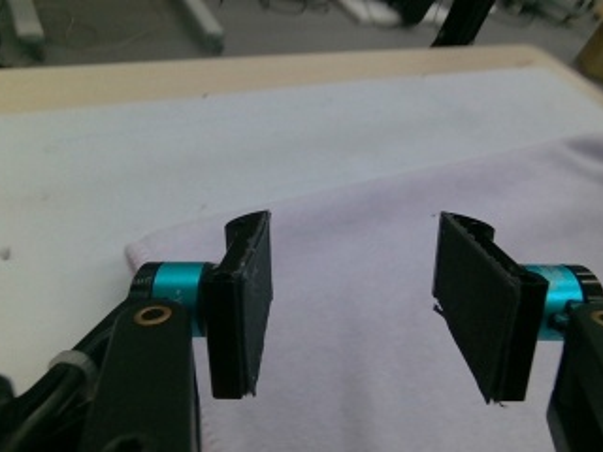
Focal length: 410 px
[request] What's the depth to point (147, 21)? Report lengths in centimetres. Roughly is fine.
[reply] 155 cm
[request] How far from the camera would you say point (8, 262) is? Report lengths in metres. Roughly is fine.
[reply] 0.17 m
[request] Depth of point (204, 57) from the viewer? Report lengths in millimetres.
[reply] 1487 mm
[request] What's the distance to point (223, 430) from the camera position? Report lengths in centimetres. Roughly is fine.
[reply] 14 cm
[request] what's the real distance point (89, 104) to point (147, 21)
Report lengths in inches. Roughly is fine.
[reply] 61 in
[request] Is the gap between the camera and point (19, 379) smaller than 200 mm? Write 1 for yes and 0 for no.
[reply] 1
